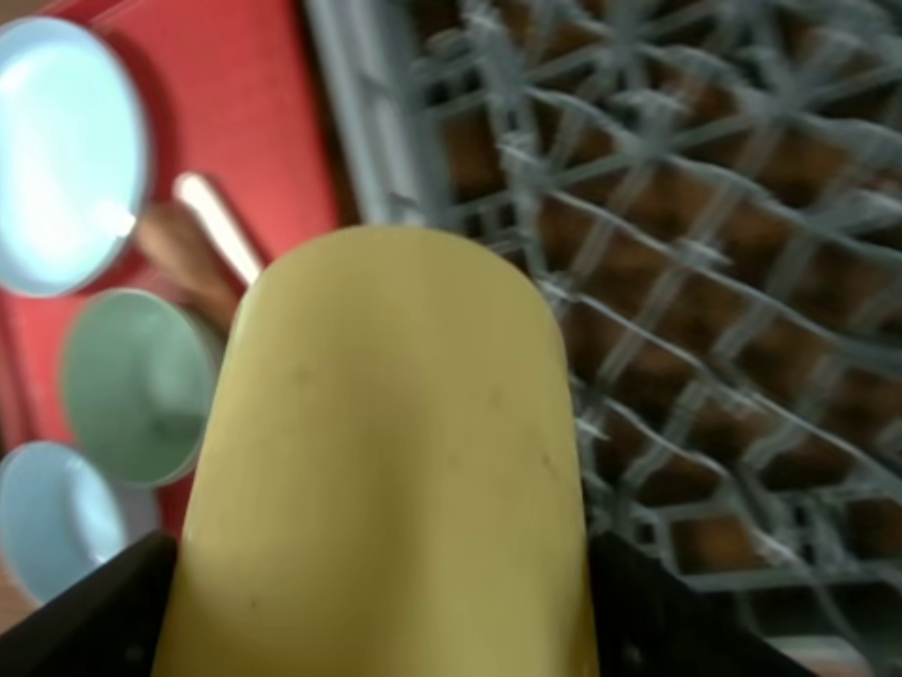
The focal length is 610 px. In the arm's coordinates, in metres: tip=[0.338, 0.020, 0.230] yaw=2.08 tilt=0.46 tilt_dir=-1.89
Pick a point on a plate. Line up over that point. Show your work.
Plate: pixel (46, 130)
Spot straight below the gripper: (379, 561)
Gap right in the image ~ -0.338 m
Gap up in the image ~ 0.147 m
Image right, in the arm's axes = (cos(yaw), sin(yaw)) = (cos(2.08), sin(2.08)) = (-0.487, 0.873)
Image up, in the arm's axes = (-sin(yaw), cos(yaw)) = (-0.873, -0.487)
Move = gap right * image right + gap up * image up = -0.338 * (-0.487, 0.873) + 0.147 * (-0.873, -0.487) = (0.036, -0.367) m
New position = tip + move = (0.338, 0.020) + (0.036, -0.367) = (0.374, -0.347) m
Distance to move = sqrt(0.036**2 + (-0.367)**2) = 0.369 m
Lined up before the move (within 0.02 m)? 0.369 >= 0.02, so no
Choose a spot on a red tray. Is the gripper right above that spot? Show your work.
Red tray: pixel (209, 53)
Spot straight below the gripper: (379, 561)
Gap right in the image ~ -0.199 m
Gap up in the image ~ 0.182 m
Image right, in the arm's axes = (cos(yaw), sin(yaw)) = (cos(2.08), sin(2.08)) = (-0.487, 0.873)
Image up, in the arm's axes = (-sin(yaw), cos(yaw)) = (-0.873, -0.487)
Move = gap right * image right + gap up * image up = -0.199 * (-0.487, 0.873) + 0.182 * (-0.873, -0.487) = (-0.062, -0.262) m
New position = tip + move = (0.338, 0.020) + (-0.062, -0.262) = (0.276, -0.242) m
Distance to move = sqrt((-0.062)**2 + (-0.262)**2) = 0.269 m
Lined up (within 0.02 m)? 0.269 >= 0.02, so no
